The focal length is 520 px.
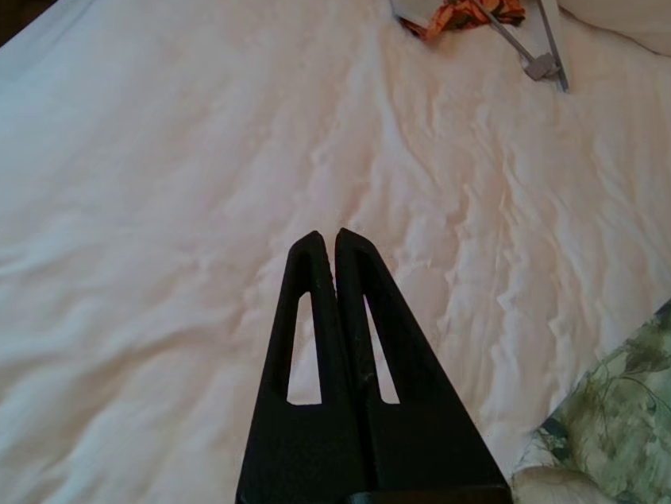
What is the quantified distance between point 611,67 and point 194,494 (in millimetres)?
965

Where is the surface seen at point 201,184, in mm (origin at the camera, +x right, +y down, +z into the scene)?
(-140, -70, 522)

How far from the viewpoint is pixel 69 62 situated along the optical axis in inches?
21.36

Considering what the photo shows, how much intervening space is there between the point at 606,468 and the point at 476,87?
0.532 meters

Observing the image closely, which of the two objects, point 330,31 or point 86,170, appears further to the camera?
point 330,31

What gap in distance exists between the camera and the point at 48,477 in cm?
34.0

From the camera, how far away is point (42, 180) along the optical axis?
45.7 cm

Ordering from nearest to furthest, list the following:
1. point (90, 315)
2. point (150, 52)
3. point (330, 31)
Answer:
point (90, 315) → point (150, 52) → point (330, 31)

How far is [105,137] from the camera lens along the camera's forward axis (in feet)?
1.666

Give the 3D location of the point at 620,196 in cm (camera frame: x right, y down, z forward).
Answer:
(39.6, -7.7, 76.3)

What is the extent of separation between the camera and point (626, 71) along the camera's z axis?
0.965 meters

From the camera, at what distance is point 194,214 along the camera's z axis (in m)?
0.501

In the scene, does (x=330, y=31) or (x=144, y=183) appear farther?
(x=330, y=31)

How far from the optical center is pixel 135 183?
493mm

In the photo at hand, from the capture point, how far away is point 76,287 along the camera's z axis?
1.369ft

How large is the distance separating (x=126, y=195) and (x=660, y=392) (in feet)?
1.917

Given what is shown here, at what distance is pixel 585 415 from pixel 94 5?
718 mm

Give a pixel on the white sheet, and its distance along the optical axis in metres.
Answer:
(94, 257), 0.438 metres
